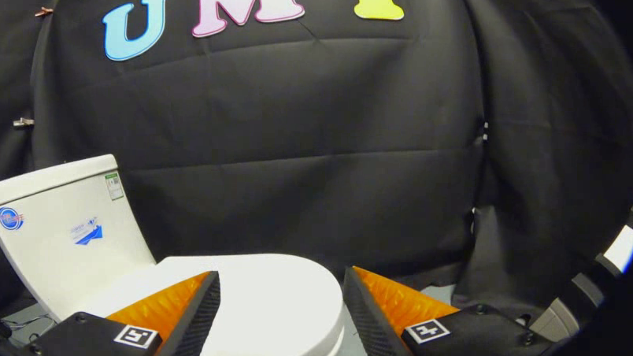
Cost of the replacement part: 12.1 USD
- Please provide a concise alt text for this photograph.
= A robotic gripper faces a white toilet set before a black fabric backdrop.
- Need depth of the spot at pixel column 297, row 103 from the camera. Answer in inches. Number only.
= 27.4
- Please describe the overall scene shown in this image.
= A white toilet with its lid closed stands in front of a large black fabric backdrop, with colourful letters attached along the top. Two gripper fingers with orange parts and square black-and-white markers extend into the foreground. A dark object with pale bands is partly visible at the right edge.
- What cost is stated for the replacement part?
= The stated cost of the replacement part is 12.1 USD.
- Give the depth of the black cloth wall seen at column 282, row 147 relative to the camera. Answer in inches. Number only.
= 28.6
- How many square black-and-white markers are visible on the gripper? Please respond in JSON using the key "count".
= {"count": 2}
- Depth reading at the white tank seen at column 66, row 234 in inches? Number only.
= 11.6
